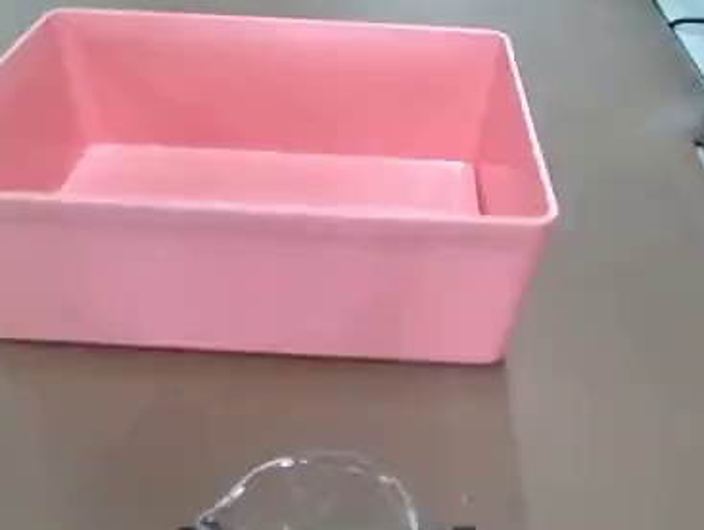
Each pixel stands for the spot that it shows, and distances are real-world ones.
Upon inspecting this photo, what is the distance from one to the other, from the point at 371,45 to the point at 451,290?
23.7 centimetres

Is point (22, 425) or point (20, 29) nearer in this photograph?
point (22, 425)

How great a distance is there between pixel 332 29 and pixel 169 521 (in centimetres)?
35.2

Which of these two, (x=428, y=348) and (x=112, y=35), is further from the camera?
(x=112, y=35)

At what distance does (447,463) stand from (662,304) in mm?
194

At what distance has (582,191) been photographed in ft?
1.854

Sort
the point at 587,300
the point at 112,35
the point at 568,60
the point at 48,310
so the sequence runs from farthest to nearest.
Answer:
the point at 568,60 → the point at 112,35 → the point at 587,300 → the point at 48,310

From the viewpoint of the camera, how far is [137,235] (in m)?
0.358

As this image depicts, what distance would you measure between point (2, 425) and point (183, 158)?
10.53 inches

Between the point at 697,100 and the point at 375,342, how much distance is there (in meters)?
0.475

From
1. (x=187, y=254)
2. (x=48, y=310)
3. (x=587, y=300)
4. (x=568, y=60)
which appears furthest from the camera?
(x=568, y=60)

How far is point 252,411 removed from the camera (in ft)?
1.249

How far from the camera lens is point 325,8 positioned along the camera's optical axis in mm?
862

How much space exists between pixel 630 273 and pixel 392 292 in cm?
19.6

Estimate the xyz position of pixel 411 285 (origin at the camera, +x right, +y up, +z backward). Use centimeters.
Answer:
(3.0, -1.1, -37.1)

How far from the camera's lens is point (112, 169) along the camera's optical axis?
563mm

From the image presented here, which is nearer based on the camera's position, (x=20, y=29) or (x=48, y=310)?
(x=48, y=310)

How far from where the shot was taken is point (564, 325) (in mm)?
441

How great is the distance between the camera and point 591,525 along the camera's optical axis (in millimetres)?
330

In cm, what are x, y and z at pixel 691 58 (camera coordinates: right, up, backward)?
(35.7, 21.6, -78.8)

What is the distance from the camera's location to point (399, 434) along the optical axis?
37.1 centimetres

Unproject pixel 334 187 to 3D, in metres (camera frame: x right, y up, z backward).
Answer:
(-0.012, 0.056, -0.552)

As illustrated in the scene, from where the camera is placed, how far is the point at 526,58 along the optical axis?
0.769 m
